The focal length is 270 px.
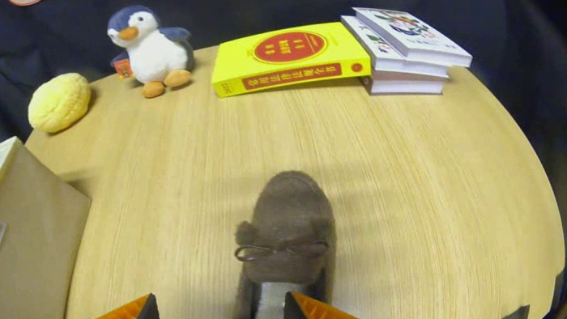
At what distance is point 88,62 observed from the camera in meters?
0.65

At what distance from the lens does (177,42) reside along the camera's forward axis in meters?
0.45

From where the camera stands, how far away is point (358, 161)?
1.135ft

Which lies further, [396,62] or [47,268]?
[396,62]

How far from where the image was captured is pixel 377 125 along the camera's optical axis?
38.7cm

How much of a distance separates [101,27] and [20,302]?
787 mm

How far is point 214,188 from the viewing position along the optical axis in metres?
0.33

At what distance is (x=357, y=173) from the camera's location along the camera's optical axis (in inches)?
13.15

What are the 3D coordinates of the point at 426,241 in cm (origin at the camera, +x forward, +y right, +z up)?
(26.9, 17.6, -10.0)

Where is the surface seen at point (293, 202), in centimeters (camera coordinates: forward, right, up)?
(24.0, 1.0, -4.5)

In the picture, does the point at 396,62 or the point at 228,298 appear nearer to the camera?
the point at 228,298

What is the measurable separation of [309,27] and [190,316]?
59.2 centimetres

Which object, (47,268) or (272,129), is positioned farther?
(272,129)

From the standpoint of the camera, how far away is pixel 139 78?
45.9cm

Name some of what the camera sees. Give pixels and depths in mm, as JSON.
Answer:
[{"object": "shoe", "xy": [287, 246], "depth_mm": 205}, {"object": "box", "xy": [17, 246], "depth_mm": 168}, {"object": "table", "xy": [422, 214], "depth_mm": 291}]

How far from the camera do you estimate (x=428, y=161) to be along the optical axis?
1.119ft

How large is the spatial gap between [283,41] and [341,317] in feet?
1.64

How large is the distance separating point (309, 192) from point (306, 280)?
95 mm
